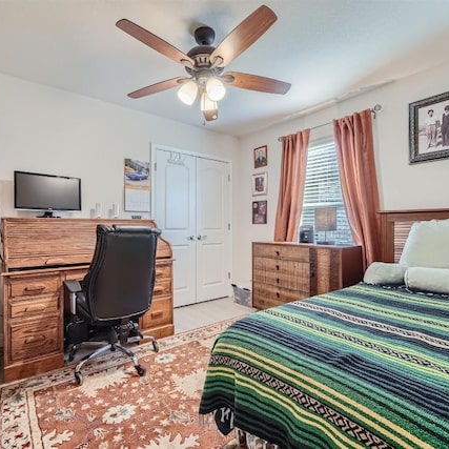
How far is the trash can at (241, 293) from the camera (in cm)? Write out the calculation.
Edges: (231, 283), (250, 306)
Real size ≈ 41.6 cm
Apparent size = √((250 - 231)² + (306 - 283)²) = 30 px
Focal length ≈ 280 px
Distance = focal length × real size / apparent size = 280 × 41.6 / 30 = 388.3 cm
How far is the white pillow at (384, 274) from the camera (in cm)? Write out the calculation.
Edges: (364, 272), (404, 276)
Real size ≈ 29.5 cm
Apparent size = √((404 - 364)² + (276 - 272)²) = 40 px
Distance = focal length × real size / apparent size = 280 × 29.5 / 40 = 206.5 cm
